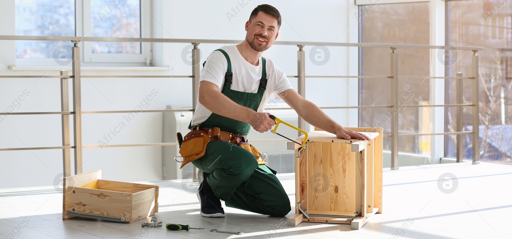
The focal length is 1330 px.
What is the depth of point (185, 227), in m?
6.809
